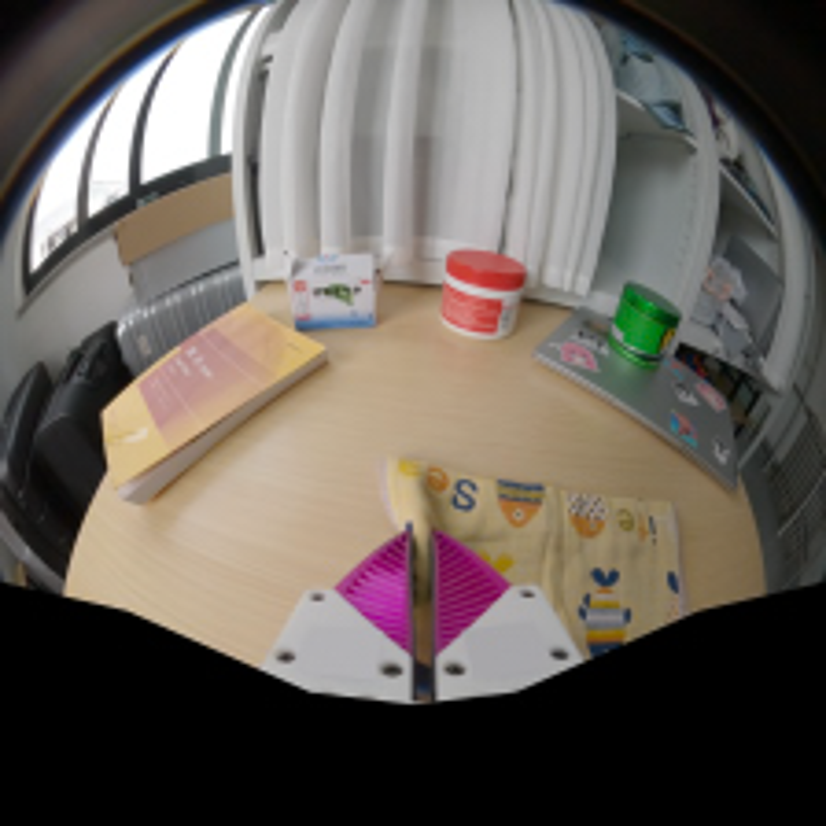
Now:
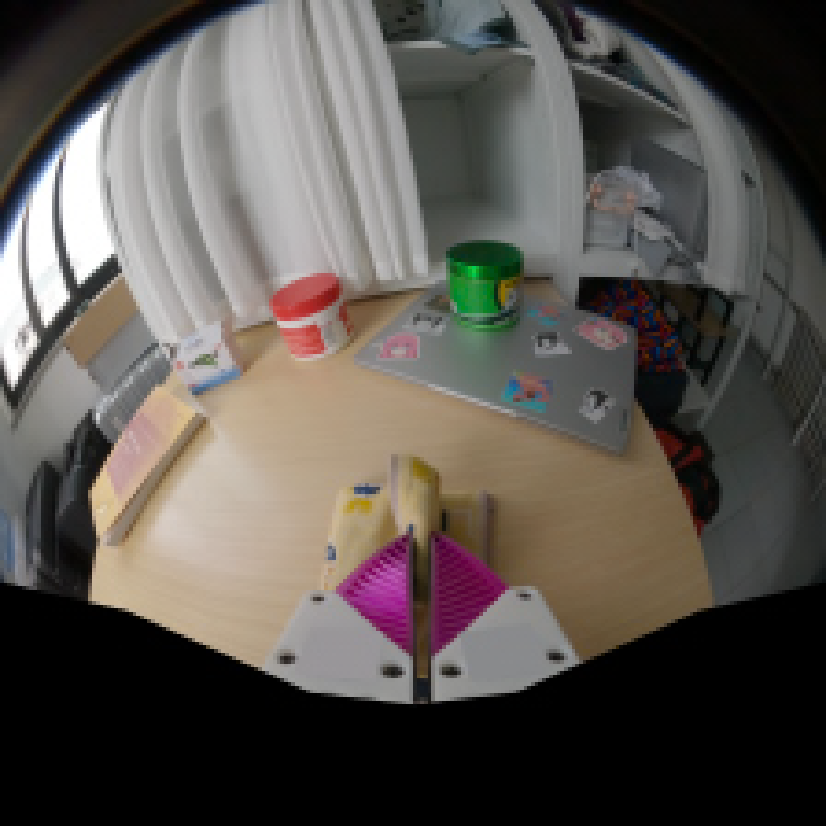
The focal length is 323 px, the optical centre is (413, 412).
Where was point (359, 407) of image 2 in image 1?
[547, 403]
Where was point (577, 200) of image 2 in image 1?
[697, 278]
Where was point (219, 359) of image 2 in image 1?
[358, 298]
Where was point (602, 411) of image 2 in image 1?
[724, 457]
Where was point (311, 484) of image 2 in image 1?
[517, 476]
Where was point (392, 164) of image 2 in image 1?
[596, 186]
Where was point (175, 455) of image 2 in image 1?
[277, 396]
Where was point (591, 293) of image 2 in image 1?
hidden
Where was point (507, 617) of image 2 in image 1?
on the gripper
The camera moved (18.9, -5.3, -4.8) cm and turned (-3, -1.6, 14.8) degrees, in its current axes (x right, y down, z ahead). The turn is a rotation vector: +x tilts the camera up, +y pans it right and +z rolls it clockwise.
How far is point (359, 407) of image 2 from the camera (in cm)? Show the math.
In image 1: (547, 403)
Lens distortion: too large to triangulate
Depth ≈ 34.0 cm
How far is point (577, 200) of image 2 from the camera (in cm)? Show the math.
In image 1: (697, 278)
Lens distortion: too large to triangulate
Depth ≈ 37.8 cm
